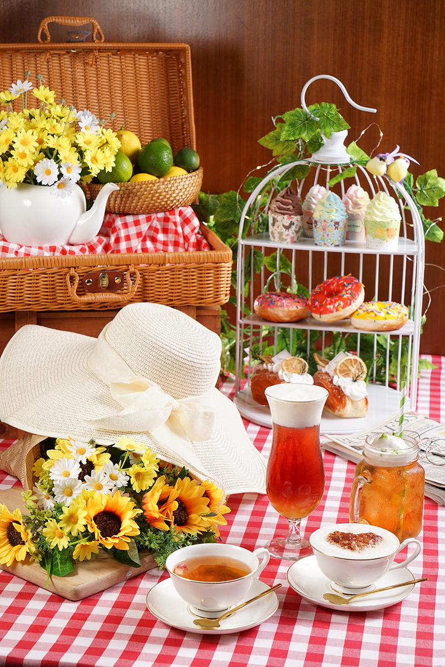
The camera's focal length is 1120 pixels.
how far is it the white teacup at (357, 561) to the tea saucer at (186, 617)
Answer: ~20 centimeters
Tell me how wide the tall hurricane glass is.
Answer: ~6 centimeters
Compute the depth of the white ribbon bow on hat in camera coordinates.
Answer: ~140 centimeters
Compute the norm of the vector from the tall hurricane glass at (294, 462) to the white ribbon bow on hat at (156, 410).
Answer: ~19 centimeters
Among the white teacup at (357, 561) and the tea saucer at (186, 617), which one is larger lengthwise?
Answer: The tea saucer
